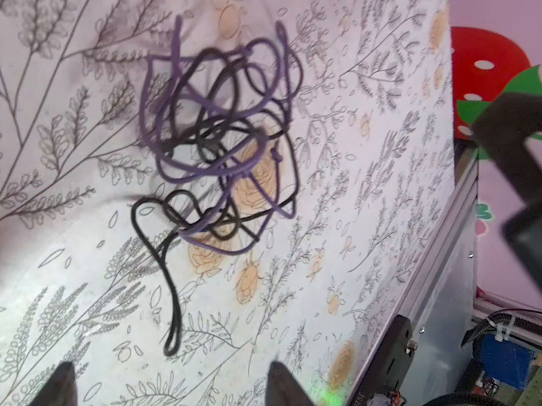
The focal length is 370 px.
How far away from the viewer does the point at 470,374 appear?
0.710 metres

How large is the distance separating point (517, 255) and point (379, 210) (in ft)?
0.711

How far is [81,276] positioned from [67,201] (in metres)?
0.027

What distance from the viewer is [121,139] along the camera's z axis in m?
0.119

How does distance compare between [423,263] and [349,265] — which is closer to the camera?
[349,265]

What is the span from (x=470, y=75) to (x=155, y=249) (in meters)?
0.411

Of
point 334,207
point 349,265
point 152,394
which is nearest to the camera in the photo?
point 152,394

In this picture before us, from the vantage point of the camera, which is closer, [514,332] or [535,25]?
[535,25]

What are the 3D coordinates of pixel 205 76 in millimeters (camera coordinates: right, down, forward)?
(-26, -47, 143)

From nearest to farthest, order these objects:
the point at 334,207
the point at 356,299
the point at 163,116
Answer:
1. the point at 163,116
2. the point at 334,207
3. the point at 356,299

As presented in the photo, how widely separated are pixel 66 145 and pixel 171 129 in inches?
1.65

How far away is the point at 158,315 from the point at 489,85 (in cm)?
41.9

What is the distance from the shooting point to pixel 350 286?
30.7 centimetres

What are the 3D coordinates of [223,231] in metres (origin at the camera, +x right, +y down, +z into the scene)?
(-0.023, 0.013, 0.175)

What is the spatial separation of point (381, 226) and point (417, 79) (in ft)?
0.361

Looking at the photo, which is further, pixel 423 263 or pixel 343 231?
pixel 423 263

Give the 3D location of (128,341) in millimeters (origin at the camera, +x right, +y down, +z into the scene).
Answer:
(-57, 52, 144)

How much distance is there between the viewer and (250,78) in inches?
6.50

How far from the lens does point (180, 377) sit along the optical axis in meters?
0.174

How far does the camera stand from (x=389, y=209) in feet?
1.092

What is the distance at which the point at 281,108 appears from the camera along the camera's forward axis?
0.189 m

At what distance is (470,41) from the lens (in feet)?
1.366

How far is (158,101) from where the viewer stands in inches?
5.03
